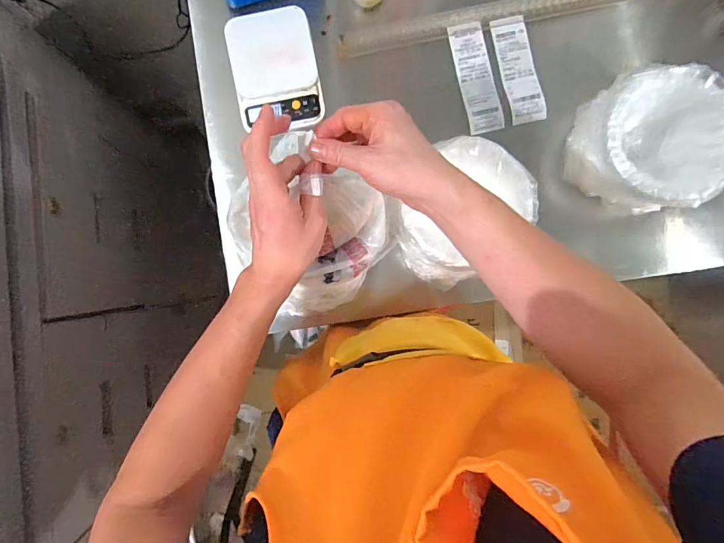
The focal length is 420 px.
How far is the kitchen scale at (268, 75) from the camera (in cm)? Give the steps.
Edges: (267, 9), (292, 130)
Actual size ≈ 19.5 cm
Size in pixels = √((292 − 267)² + (130 − 9)²) = 124 px
Distance = focal length × actual size / size in pixels = 420 × 19.5 / 124 = 66.0 cm
